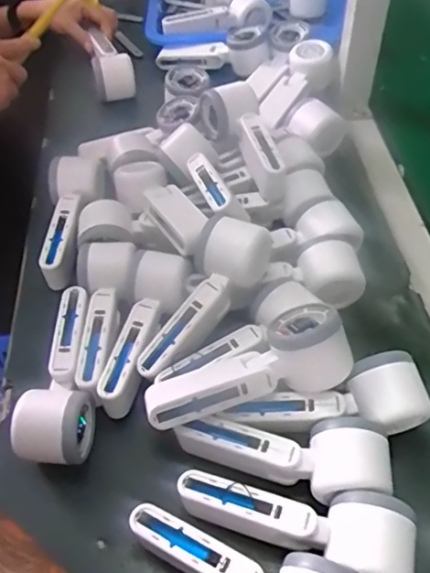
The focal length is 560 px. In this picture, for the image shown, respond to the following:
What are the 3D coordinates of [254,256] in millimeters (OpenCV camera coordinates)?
(35, -26, 504)

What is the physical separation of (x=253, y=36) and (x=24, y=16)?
1.105 ft

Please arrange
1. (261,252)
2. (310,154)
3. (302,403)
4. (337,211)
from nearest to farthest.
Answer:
(302,403), (261,252), (337,211), (310,154)

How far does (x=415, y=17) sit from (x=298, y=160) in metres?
1.223

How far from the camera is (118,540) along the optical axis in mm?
421

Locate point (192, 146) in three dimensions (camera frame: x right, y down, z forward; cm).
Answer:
(-2.5, -15.5, 63.0)

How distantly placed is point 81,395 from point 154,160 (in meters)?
0.294

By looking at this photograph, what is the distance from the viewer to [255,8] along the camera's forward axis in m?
0.852

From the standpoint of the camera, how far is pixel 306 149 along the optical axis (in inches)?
25.08

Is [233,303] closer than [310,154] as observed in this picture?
Yes

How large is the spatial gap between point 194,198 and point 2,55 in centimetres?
28.7

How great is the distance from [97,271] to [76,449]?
17.5 cm

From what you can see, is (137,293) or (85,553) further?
(137,293)

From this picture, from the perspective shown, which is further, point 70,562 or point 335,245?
point 335,245

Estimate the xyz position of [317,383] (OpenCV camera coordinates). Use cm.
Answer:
(8.1, 7.7, 44.7)

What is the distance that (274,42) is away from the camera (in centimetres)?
79.2

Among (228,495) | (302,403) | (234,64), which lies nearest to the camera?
(228,495)

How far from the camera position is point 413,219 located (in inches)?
24.73

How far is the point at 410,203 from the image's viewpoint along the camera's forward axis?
0.639 meters

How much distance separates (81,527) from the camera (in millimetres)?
428

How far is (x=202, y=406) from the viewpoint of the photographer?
1.416 ft

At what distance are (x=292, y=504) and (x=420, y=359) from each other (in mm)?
196

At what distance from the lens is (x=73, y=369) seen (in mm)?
472
